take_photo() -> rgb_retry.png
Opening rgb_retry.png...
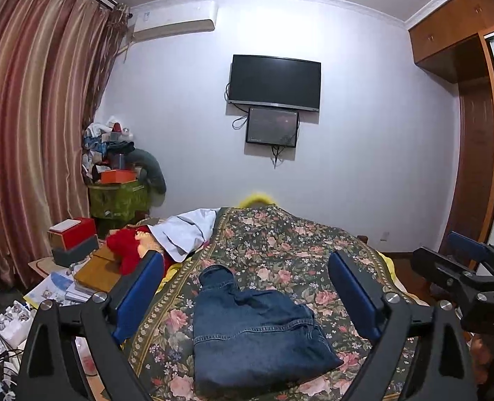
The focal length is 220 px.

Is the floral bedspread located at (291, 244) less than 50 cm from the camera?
No

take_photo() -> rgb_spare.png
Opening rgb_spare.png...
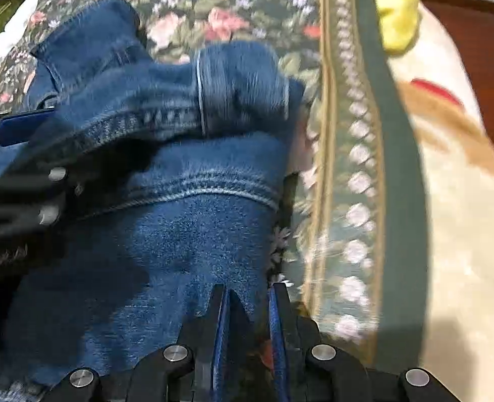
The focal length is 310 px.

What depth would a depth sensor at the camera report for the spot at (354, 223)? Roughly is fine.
About 15 cm.

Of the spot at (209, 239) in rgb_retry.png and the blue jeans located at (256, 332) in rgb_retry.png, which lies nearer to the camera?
The blue jeans located at (256, 332) in rgb_retry.png, I think.

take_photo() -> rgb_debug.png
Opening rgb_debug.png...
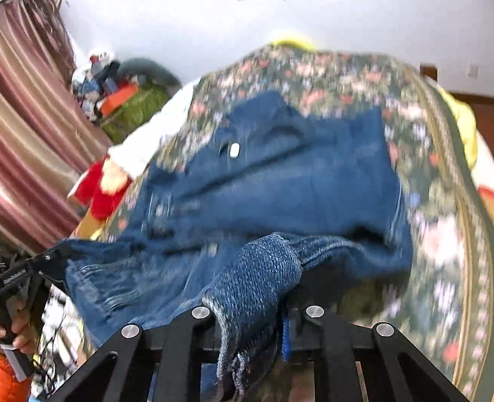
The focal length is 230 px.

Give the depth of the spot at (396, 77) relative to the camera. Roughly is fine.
I'd say 40 cm.

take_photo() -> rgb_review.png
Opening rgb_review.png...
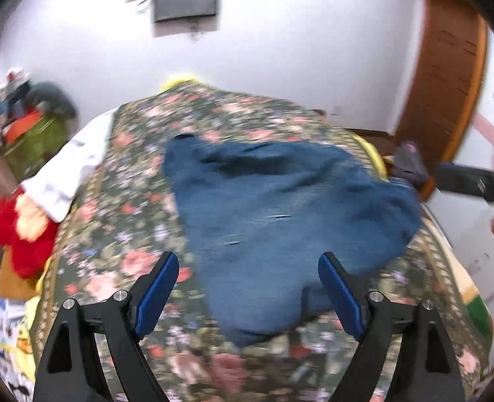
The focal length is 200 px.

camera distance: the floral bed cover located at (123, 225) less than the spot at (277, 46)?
Yes

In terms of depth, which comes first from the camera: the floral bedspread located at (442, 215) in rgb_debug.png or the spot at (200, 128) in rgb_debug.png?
the floral bedspread located at (442, 215) in rgb_debug.png

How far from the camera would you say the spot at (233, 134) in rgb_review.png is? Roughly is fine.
Its depth is about 56 cm.

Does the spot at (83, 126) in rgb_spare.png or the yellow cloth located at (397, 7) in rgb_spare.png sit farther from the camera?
The farther one is the yellow cloth located at (397, 7) in rgb_spare.png.

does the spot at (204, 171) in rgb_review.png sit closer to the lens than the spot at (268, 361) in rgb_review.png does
No

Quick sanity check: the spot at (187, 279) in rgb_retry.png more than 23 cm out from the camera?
Yes

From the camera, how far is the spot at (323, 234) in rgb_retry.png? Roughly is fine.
About 98 cm from the camera.

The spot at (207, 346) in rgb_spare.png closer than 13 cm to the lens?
Yes

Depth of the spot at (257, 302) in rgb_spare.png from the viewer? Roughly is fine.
Around 12 cm.

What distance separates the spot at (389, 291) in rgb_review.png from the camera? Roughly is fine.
The camera is 22 cm from the spot at (389, 291) in rgb_review.png.

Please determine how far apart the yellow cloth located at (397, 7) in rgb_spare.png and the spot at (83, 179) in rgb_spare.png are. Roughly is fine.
Around 36 cm.

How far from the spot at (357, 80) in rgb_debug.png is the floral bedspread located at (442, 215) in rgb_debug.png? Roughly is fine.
The distance is about 39 cm.

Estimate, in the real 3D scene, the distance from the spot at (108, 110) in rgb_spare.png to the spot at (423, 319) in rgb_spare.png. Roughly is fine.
approx 18 cm

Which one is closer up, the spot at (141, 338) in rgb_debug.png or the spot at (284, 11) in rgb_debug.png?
The nearer one is the spot at (141, 338) in rgb_debug.png.

